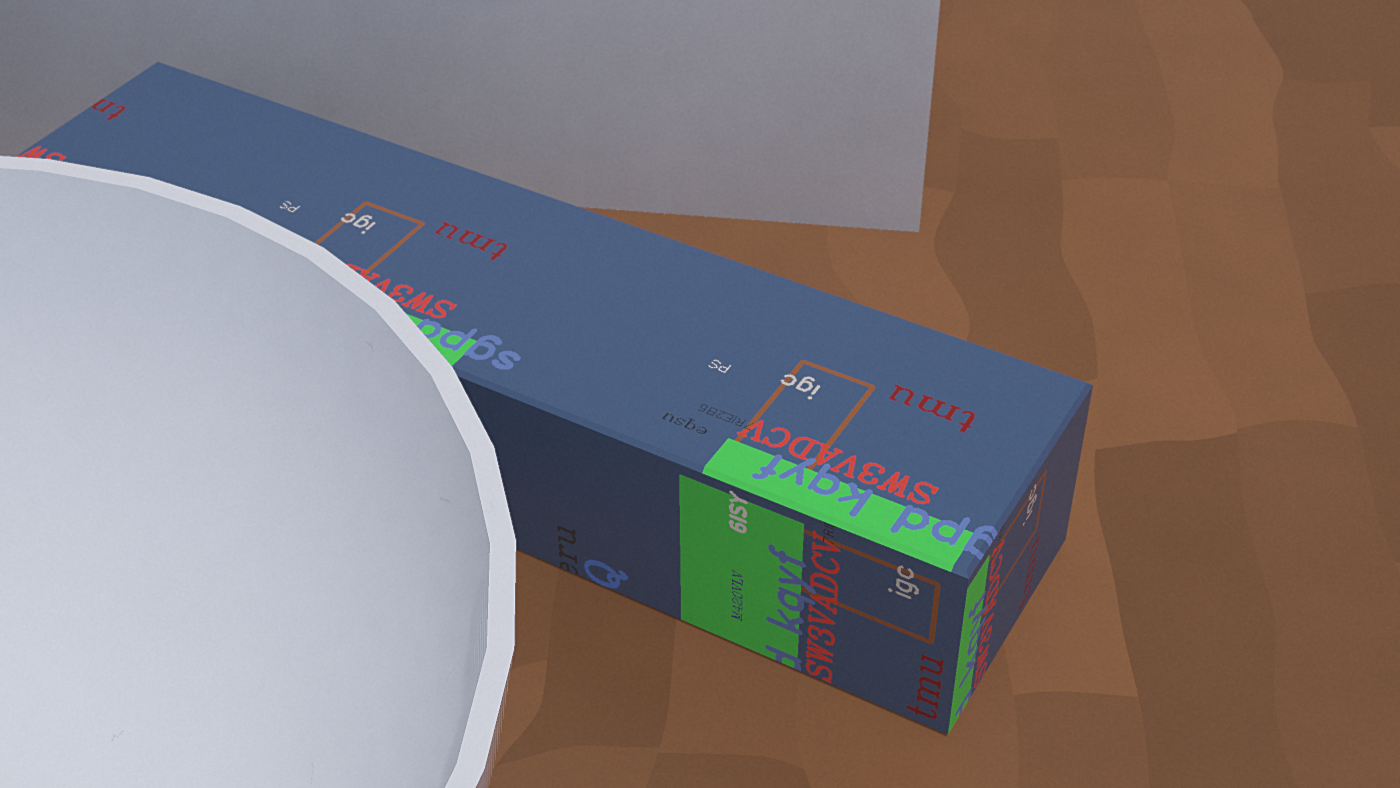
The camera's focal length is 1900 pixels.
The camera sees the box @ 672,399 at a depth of 0.300 metres.
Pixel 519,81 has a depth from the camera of 0.384 metres.
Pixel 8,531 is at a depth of 0.296 metres.
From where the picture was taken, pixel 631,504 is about 0.302 metres away.
